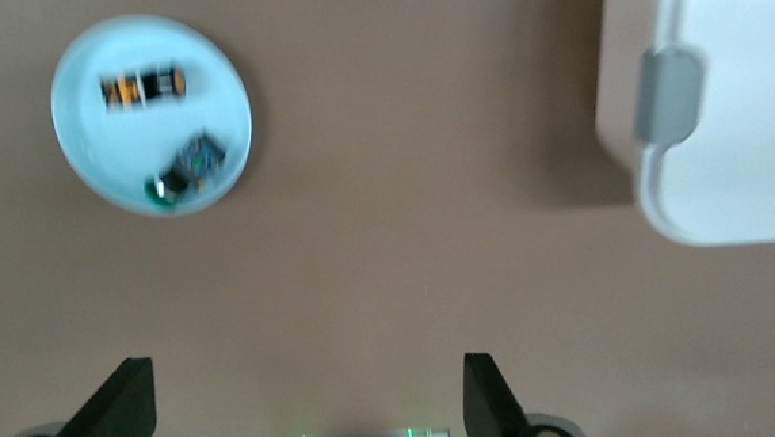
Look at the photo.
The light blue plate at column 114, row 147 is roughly 184 mm across.
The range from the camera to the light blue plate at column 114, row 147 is 512 mm.
